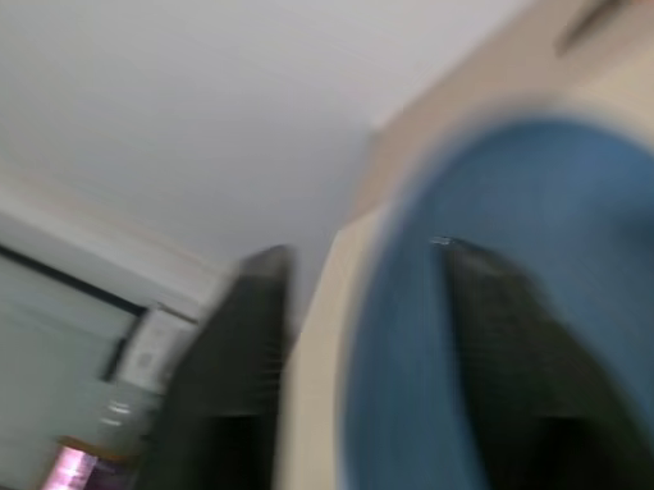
Distance of point (462, 278) relative to the blue plate at (552, 218)? Answer: 9.0 cm
What's the range from the camera to the blue plate at (552, 218)? Answer: 15.8 cm
From point (600, 164), how far is point (561, 223)? Answer: 2.4 cm
what depth is point (567, 159) at Answer: 16.0 cm
